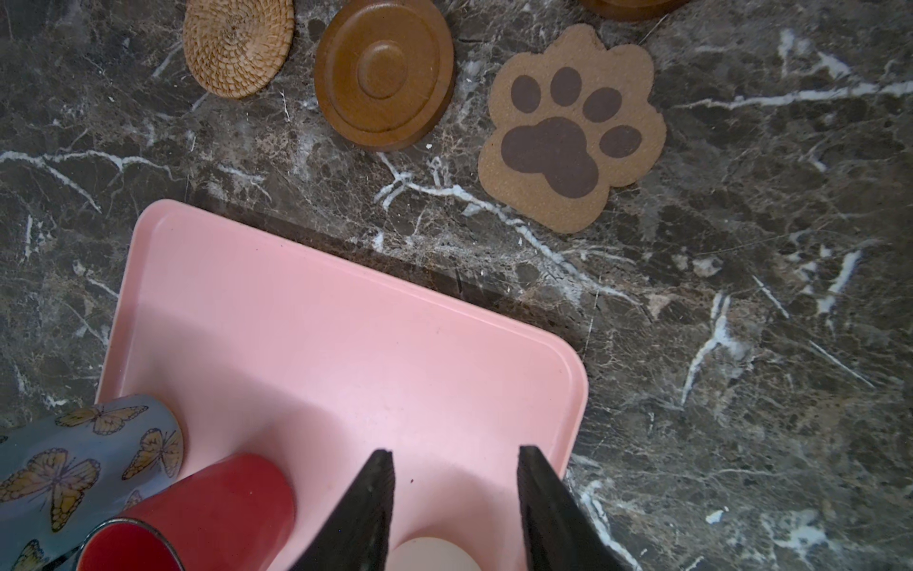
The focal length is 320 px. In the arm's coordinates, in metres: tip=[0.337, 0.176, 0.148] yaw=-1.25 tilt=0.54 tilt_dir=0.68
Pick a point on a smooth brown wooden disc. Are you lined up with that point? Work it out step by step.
Smooth brown wooden disc: pixel (385, 50)
Spot straight below the gripper: (492, 366)
Error right in the picture ≈ -0.075 m
Error up in the picture ≈ 0.217 m
Picture right, in the arm's axes = (cos(yaw), sin(yaw)) = (cos(-1.25), sin(-1.25)) = (0.315, -0.949)
Picture up, in the arm's axes = (-sin(yaw), cos(yaw)) = (0.949, 0.315)
Move = error right · picture right + error up · picture up = -0.075 · (0.315, -0.949) + 0.217 · (0.949, 0.315) = (0.182, 0.140) m
Target = tip + move = (0.337, 0.176) + (0.182, 0.140) = (0.519, 0.316) m
Length of the move = √(0.182² + 0.140²) = 0.230 m
Lined up (within 0.02 m)? 0.230 ≥ 0.02, so no
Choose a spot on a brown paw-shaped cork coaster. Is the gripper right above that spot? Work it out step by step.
Brown paw-shaped cork coaster: pixel (575, 141)
Spot straight below the gripper: (492, 366)
Error right in the picture ≈ 0.057 m
Error up in the picture ≈ 0.141 m
Picture right, in the arm's axes = (cos(yaw), sin(yaw)) = (cos(-1.25), sin(-1.25)) = (0.315, -0.949)
Picture up, in the arm's axes = (-sin(yaw), cos(yaw)) = (0.949, 0.315)
Move = error right · picture right + error up · picture up = 0.057 · (0.315, -0.949) + 0.141 · (0.949, 0.315) = (0.152, -0.010) m
Target = tip + move = (0.337, 0.176) + (0.152, -0.010) = (0.489, 0.166) m
Length of the move = √(0.152² + (-0.010)²) = 0.152 m
Lined up (within 0.02 m)? 0.152 ≥ 0.02, so no
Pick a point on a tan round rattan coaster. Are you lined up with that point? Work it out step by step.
Tan round rattan coaster: pixel (236, 32)
Spot straight below the gripper: (492, 366)
Error right in the picture ≈ -0.208 m
Error up in the picture ≈ 0.252 m
Picture right, in the arm's axes = (cos(yaw), sin(yaw)) = (cos(-1.25), sin(-1.25)) = (0.315, -0.949)
Picture up, in the arm's axes = (-sin(yaw), cos(yaw)) = (0.949, 0.315)
Move = error right · picture right + error up · picture up = -0.208 · (0.315, -0.949) + 0.252 · (0.949, 0.315) = (0.174, 0.277) m
Target = tip + move = (0.337, 0.176) + (0.174, 0.277) = (0.511, 0.453) m
Length of the move = √(0.174² + 0.277²) = 0.327 m
Lined up (within 0.02 m)? 0.327 ≥ 0.02, so no
